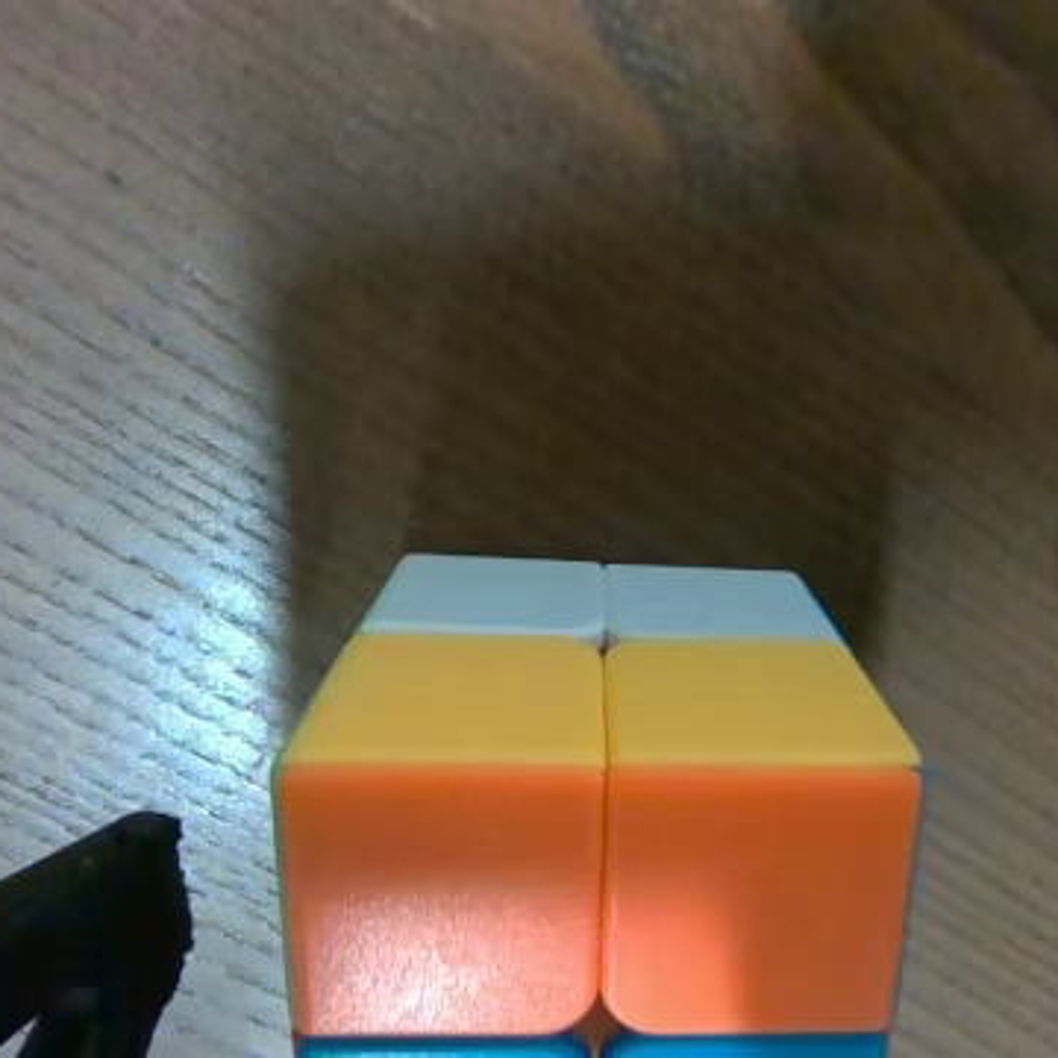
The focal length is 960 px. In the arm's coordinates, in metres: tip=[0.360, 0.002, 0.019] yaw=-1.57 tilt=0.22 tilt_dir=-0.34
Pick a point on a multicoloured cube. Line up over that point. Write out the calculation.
Multicoloured cube: at (598, 768)
Where the gripper would land: (618, 868)
Gap right in the picture ≈ -0.003 m
Gap up in the picture ≈ 0.021 m
Picture right, in the arm's axes = (cos(yaw), sin(yaw)) = (cos(-1.57), sin(-1.57)) = (0.001, -1.000)
Picture up, in the arm's axes = (-sin(yaw), cos(yaw)) = (1.000, 0.001)
Move = gap right * picture right + gap up * picture up = -0.003 * (0.001, -1.000) + 0.021 * (1.000, 0.001) = (0.021, 0.003) m
Goal = tip + move = (0.360, 0.002) + (0.021, 0.003) = (0.381, 0.005) m
Distance to move = sqrt(0.021^2 + 0.003^2) = 0.021 m
Lined up before the move (within 0.02 m)? 0.021 >= 0.02, so no
